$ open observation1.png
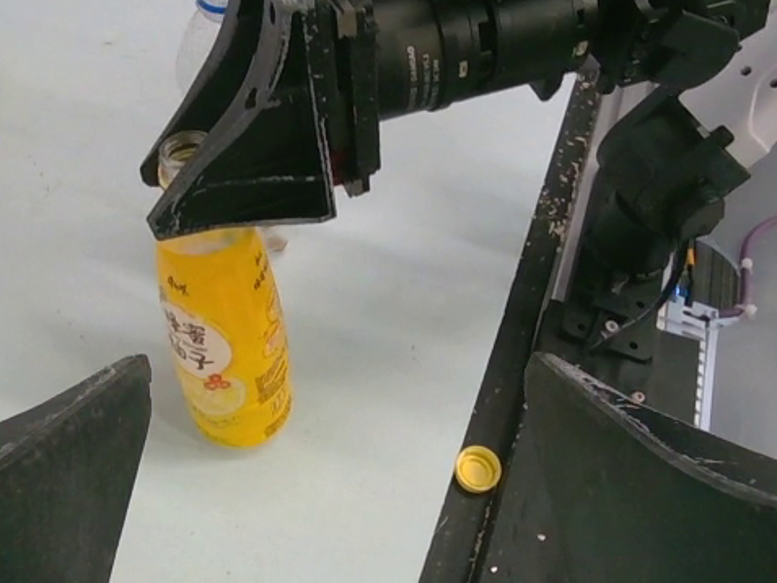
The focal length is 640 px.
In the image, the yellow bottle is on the left.
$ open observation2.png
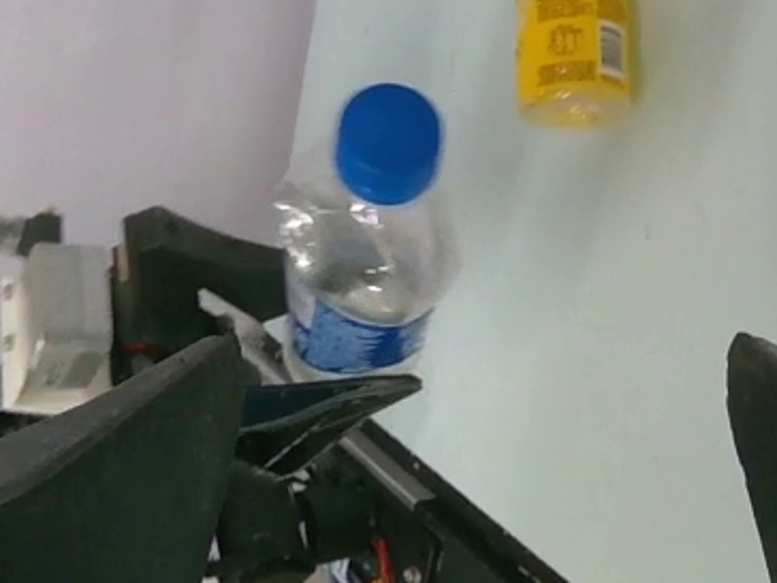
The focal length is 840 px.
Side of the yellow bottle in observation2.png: right.
